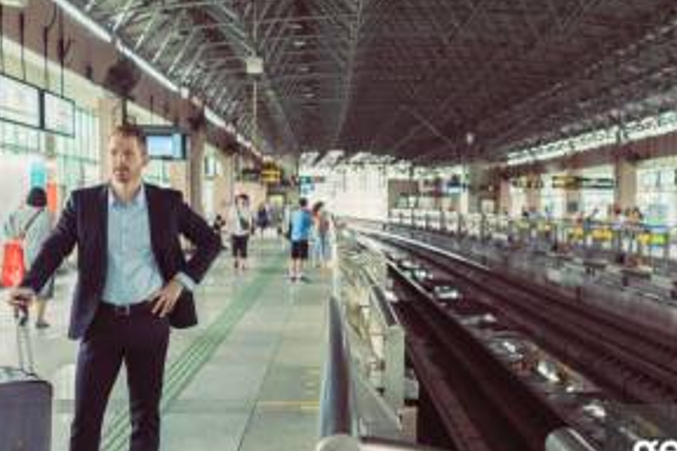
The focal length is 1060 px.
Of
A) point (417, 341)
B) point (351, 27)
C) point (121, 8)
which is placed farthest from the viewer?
point (351, 27)

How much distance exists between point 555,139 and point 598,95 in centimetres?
1669

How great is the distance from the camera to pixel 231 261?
29.7m

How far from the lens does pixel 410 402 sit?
282 inches

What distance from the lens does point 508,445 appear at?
831cm

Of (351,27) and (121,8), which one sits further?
(351,27)

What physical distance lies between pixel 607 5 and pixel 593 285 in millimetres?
12010

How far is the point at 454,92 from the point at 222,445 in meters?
43.9

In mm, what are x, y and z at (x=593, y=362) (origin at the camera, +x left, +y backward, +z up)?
(-3132, -12661, -1683)

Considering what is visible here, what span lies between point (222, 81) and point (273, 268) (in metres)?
18.0

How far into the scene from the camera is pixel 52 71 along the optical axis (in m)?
22.5

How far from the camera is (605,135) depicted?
180 feet

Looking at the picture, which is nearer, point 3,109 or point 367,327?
point 367,327

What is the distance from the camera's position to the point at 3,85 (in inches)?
599

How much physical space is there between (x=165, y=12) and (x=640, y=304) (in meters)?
15.5

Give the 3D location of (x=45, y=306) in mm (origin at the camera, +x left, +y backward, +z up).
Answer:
(4021, -15274, -1152)

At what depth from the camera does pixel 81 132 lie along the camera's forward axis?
28383mm

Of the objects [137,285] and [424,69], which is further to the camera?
[424,69]

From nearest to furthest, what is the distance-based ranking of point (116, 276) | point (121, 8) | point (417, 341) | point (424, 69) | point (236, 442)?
1. point (116, 276)
2. point (236, 442)
3. point (417, 341)
4. point (121, 8)
5. point (424, 69)

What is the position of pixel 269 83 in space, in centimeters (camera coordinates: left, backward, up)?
(284, -4636, 599)

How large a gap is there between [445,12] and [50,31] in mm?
16068

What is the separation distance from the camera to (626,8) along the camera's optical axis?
3074 centimetres

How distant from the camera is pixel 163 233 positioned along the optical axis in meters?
5.14
